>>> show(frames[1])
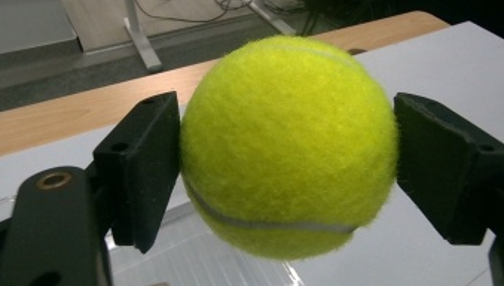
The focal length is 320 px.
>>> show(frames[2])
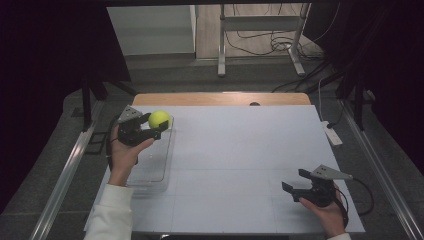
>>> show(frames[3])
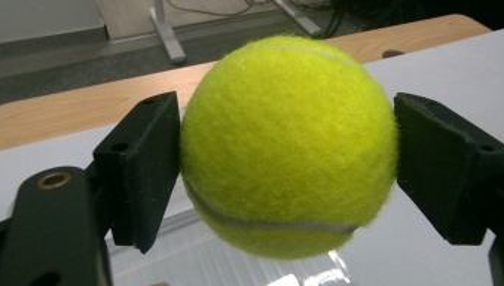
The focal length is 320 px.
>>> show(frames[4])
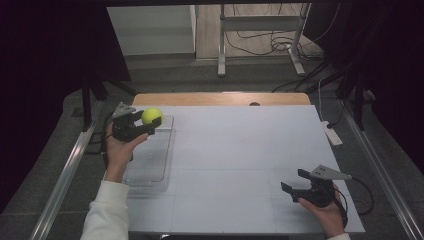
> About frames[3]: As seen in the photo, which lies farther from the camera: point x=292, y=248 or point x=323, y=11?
point x=323, y=11
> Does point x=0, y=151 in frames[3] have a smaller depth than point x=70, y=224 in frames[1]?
no
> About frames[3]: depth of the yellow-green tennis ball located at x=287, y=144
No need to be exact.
around 66 mm
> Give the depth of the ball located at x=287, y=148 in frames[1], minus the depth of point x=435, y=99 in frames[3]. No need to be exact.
-337 mm
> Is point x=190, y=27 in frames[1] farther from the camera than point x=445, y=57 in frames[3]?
yes
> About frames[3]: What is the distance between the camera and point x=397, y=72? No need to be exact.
around 437 mm
